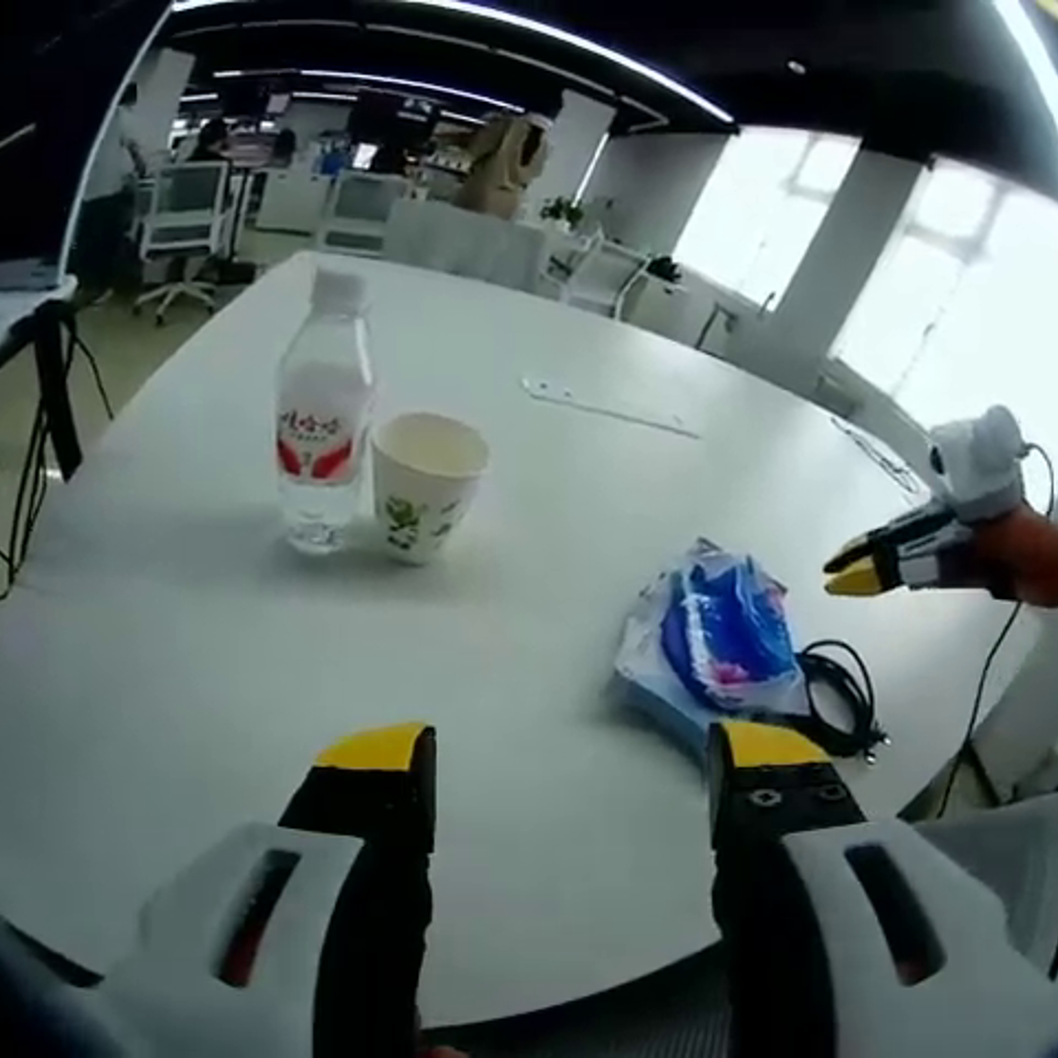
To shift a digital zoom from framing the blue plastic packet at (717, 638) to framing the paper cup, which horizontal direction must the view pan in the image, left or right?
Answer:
left
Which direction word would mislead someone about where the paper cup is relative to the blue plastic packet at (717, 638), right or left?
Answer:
right
